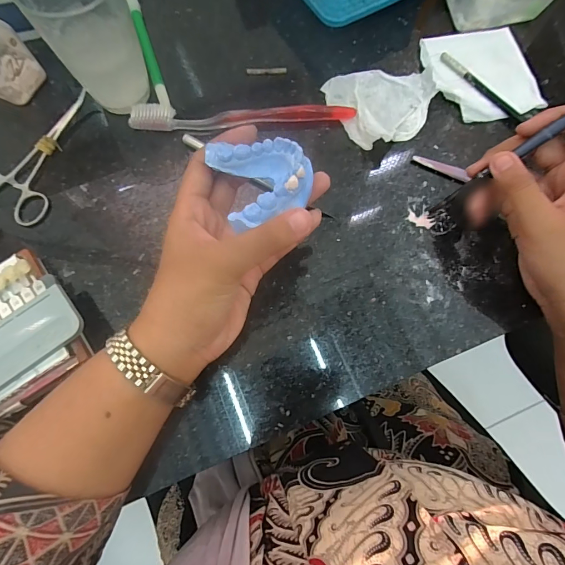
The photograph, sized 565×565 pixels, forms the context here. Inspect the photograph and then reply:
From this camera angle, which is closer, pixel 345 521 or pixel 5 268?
pixel 345 521

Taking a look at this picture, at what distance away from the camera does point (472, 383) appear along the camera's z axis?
3.191 ft

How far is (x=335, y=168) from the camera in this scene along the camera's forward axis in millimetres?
292

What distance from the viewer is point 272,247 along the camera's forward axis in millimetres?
187

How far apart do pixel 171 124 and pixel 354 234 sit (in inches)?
7.08

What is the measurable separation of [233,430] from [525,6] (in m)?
0.442

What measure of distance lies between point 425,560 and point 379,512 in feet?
0.088

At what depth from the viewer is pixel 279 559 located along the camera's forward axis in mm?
195

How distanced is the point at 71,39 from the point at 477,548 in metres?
0.386

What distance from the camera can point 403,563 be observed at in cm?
16.0

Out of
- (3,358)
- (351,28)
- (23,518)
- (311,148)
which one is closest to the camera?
(23,518)

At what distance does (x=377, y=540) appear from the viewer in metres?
0.169

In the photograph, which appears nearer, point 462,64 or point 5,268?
point 5,268

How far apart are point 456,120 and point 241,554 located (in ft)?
1.184

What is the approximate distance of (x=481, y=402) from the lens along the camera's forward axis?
0.951 metres

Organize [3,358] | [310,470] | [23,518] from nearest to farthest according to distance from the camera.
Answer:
[23,518] → [3,358] → [310,470]

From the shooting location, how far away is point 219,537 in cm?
23.2

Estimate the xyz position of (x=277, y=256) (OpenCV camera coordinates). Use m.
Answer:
(-0.003, -0.018, 0.241)

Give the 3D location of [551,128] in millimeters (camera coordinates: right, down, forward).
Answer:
(170, -97, 225)

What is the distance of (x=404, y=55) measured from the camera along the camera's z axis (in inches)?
12.81

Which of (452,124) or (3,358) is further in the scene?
(452,124)

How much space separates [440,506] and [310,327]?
0.421 ft

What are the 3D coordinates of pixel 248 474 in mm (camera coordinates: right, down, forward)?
(-33, 185, 343)
